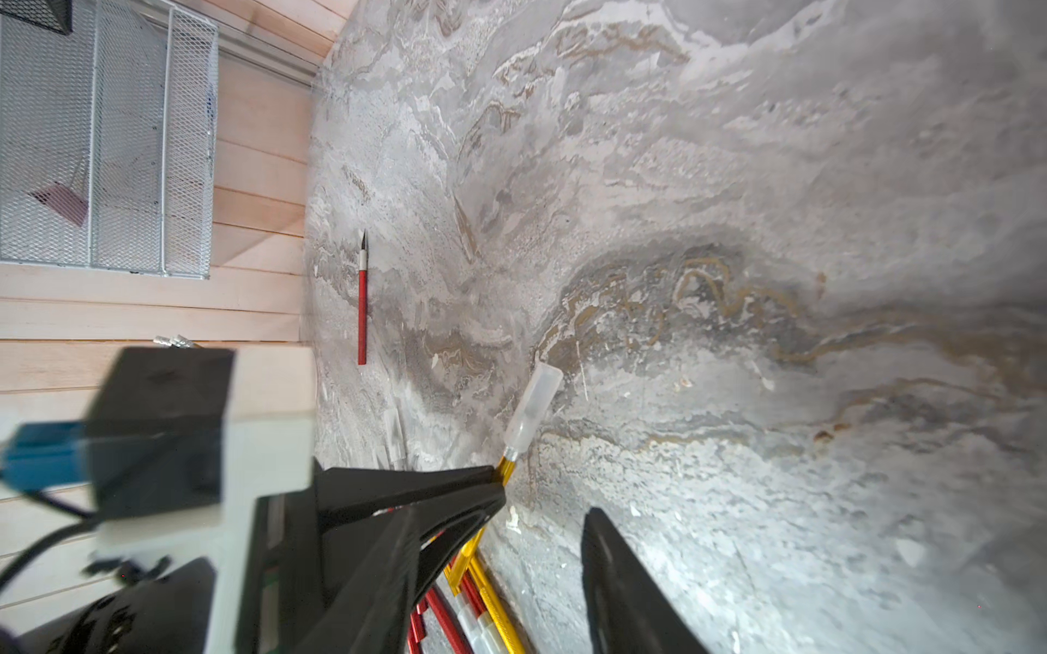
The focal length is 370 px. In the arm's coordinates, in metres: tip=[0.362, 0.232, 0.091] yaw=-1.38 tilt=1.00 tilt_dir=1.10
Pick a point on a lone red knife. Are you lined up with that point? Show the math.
Lone red knife: pixel (362, 305)
Going straight down, the gripper lands at: (505, 530)
Error right in the image ≈ -0.330 m
Error up in the image ≈ 0.090 m
Image right, in the arm's axes = (cos(yaw), sin(yaw)) = (cos(-1.38), sin(-1.38)) = (0.190, -0.982)
Image up, in the arm's axes = (-sin(yaw), cos(yaw)) = (0.982, 0.190)
Move = error right × image right + error up × image up = -0.330 × (0.190, -0.982) + 0.090 × (0.982, 0.190) = (0.026, 0.341) m
Target = tip + move = (0.362, 0.232) + (0.026, 0.341) = (0.388, 0.573) m
Distance to move = √(0.026² + 0.341²) = 0.342 m
Lined up (within 0.02 m)? 0.342 ≥ 0.02, so no
